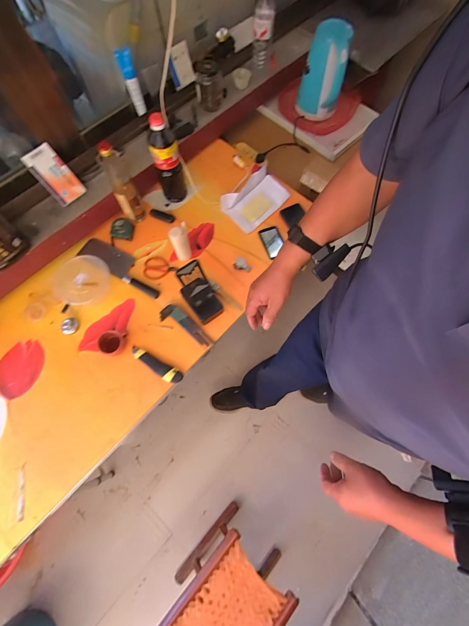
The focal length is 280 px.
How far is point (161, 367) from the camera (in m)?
0.74
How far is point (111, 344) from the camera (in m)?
0.73
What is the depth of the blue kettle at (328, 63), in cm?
92.3
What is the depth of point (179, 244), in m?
0.79
